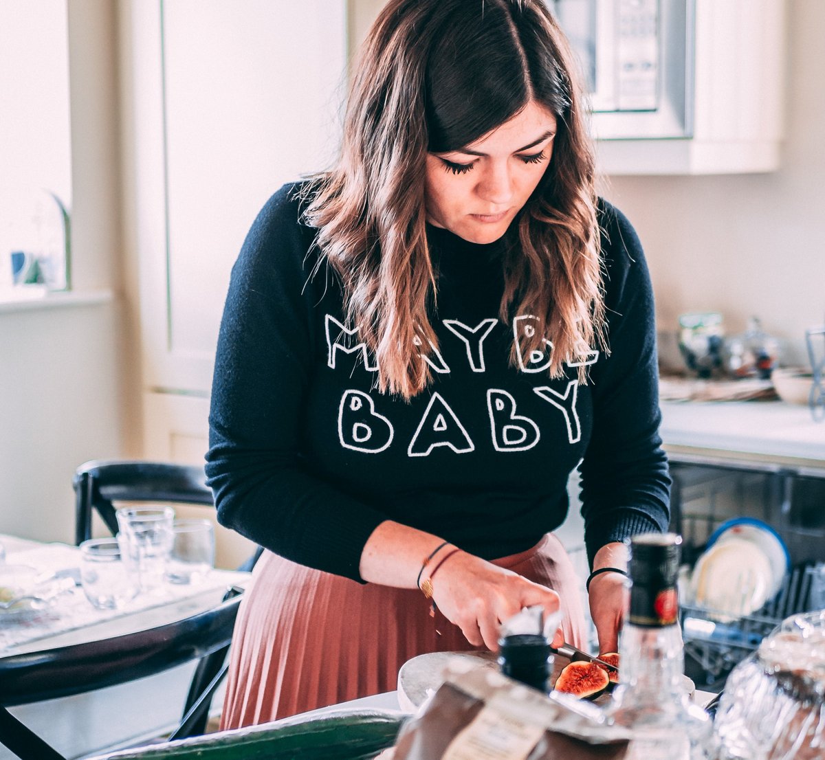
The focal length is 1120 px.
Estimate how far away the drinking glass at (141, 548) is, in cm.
185.4
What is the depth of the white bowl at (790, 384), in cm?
250.4
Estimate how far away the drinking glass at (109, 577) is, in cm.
180.6
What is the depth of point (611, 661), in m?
1.016
